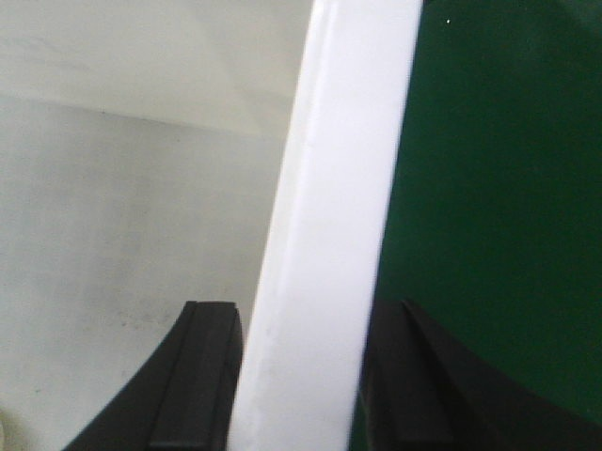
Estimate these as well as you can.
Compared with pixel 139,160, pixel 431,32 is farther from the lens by 6.0 inches.
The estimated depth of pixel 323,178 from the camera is 3.9 inches.
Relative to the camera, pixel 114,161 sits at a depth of 12.7 inches.
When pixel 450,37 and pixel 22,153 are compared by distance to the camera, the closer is pixel 22,153.
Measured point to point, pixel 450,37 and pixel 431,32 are 0.8 inches apart.
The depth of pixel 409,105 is 17.3 inches.
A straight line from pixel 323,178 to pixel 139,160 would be 9.9 inches long.
